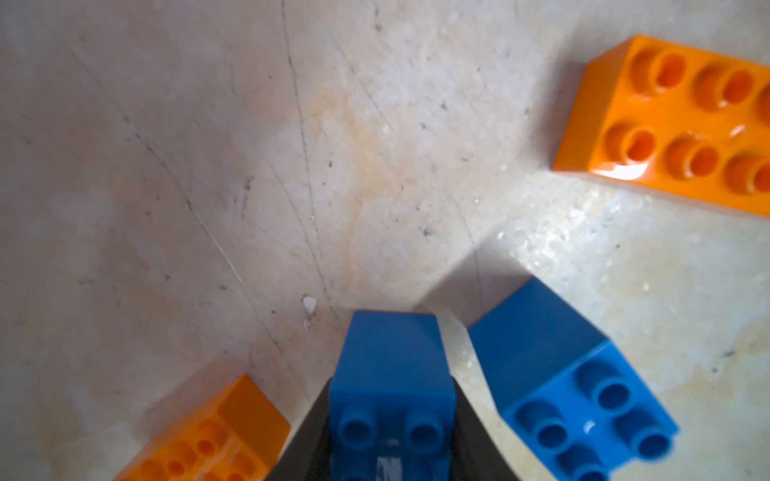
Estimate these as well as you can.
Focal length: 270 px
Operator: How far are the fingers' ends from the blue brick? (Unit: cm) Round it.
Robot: 3
